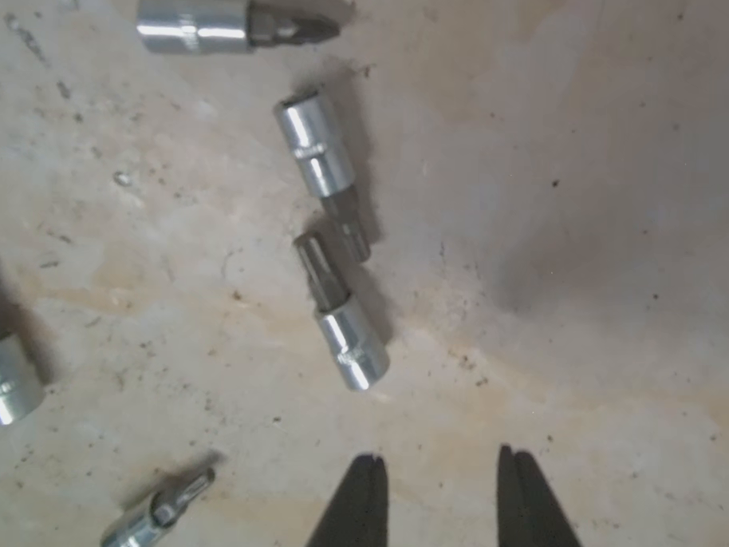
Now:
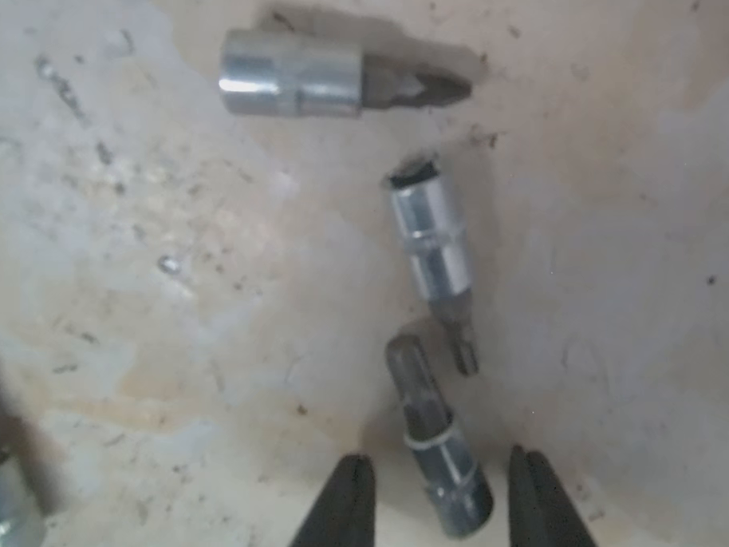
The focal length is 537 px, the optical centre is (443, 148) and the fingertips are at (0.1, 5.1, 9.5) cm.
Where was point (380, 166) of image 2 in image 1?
[277, 93]
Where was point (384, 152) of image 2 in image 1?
[279, 82]
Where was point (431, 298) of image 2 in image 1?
[323, 198]
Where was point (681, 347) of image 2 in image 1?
[536, 240]
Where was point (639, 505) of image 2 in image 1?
[516, 374]
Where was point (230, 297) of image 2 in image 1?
[171, 204]
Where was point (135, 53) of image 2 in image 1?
[80, 9]
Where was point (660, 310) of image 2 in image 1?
[514, 208]
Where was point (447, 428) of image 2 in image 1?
[344, 304]
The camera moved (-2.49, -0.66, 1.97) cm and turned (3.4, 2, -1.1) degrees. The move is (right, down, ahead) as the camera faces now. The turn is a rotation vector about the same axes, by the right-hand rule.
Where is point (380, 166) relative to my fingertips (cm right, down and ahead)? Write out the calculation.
Match in image 1: (277, 93)
Lens distortion: small
Corrected for the turn = (277, 93) rotated by (-3.4, -2, 1.1) degrees = (258, 121)
Parallax in x = 258 − 380 = -122 px
Pixels from centre = 258 − 443 = -185 px
Depth = (focal length × move right − pixels from centre × move ahead) ÷ parallax = (537 × (-2.49) − (-185) × 1.97) ÷ (-122) = (-1337.13 − (-364.45)) ÷ (-122) = -972.68 ÷ (-122) = 8.0 cm
Right of the camera = (x − centre x) × depth ÷ focal length = (380 − 443) × 8.0 ÷ 537 = -0.9 cm
Down from the camera = (y − centre y) × depth ÷ focal length = (166 − 148) × 8.0 ÷ 537 = 0.3 cm
Offset = (right, down, depth) − fingertips = (-0.9, 0.3, 8.0) − (0.1, 5.1, 9.5) = (-1.0, -4.8, -1.5) cm
Would the fingertips close on that exact spot? no
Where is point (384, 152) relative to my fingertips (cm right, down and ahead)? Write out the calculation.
Match in image 1: (279, 82)
Lens distortion: small
Corrected for the turn = (279, 82) rotated by (-3.4, -2, 1.1) degrees = (260, 110)
Parallax in x = 260 − 384 = -124 px
Pixels from centre = 260 − 443 = -183 px
Depth = (focal length × move right − pixels from centre × move ahead) ÷ parallax = (537 × (-2.49) − (-183) × 1.97) ÷ (-124) = (-1337.13 − (-360.51)) ÷ (-124) = -976.62 ÷ (-124) = 7.9 cm
Right of the camera = (x − centre x) × depth ÷ focal length = (384 − 443) × 7.9 ÷ 537 = -0.9 cm
Down from the camera = (y − centre y) × depth ÷ focal length = (152 − 148) × 7.9 ÷ 537 = 0.1 cm
Offset = (right, down, depth) − fingertips = (-0.9, 0.1, 7.9) − (0.1, 5.1, 9.5) = (-1.0, -5.0, -1.6) cm
Would the fingertips close on that exact spot? no
